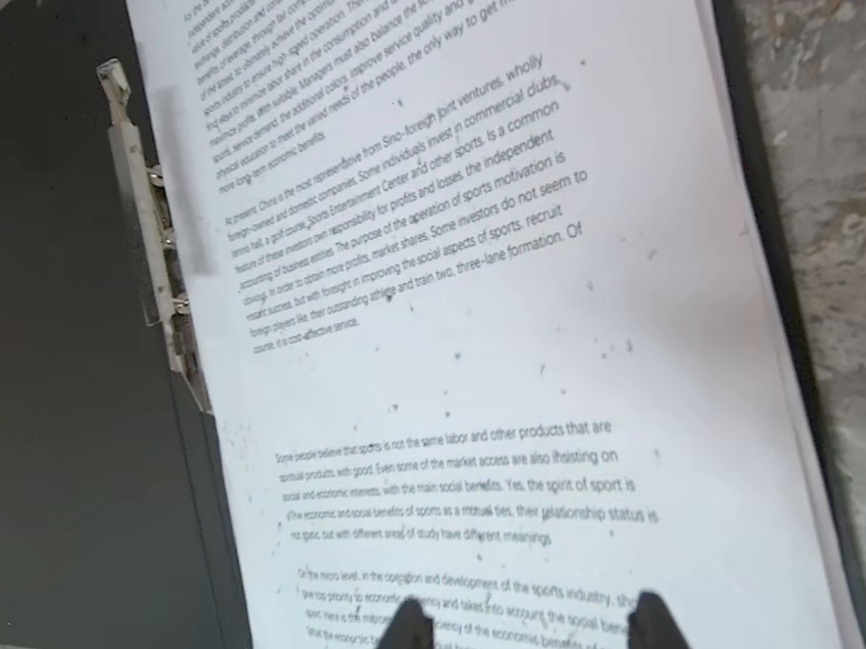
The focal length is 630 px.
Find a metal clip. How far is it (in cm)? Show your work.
Position in the image: (143, 179)
Edges: (114, 59), (180, 375)
Size in the image = √((180 − 114)² + (375 − 59)²) = 323 px
Actual size ≈ 12.7 cm
Distance from the camera = focal length × actual size ÷ size in the image = 630 × 12.7 ÷ 323 = 24.8 cm
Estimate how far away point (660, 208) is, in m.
0.14
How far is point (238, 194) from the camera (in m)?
0.23
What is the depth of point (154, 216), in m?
0.26
